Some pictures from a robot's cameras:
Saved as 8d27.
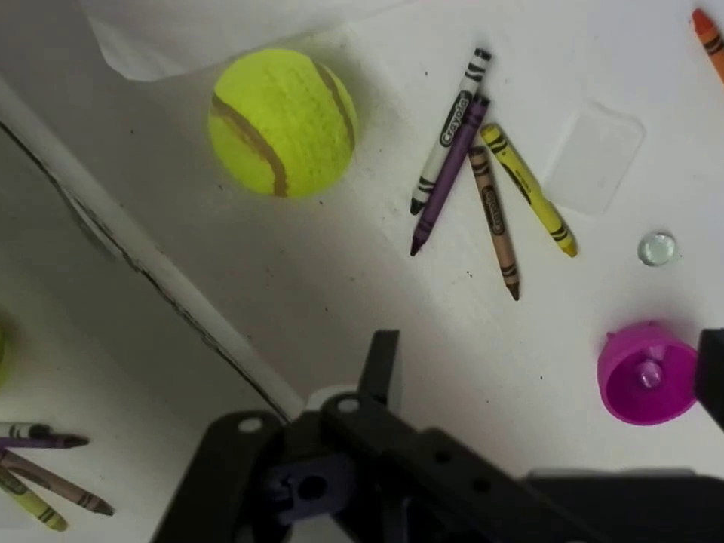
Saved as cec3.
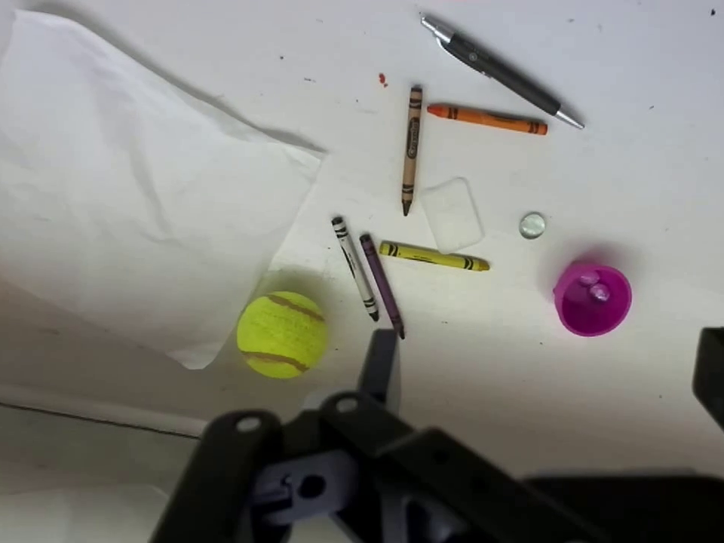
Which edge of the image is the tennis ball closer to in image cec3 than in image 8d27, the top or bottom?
Bottom.
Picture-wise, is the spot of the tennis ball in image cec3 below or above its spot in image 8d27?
Below.
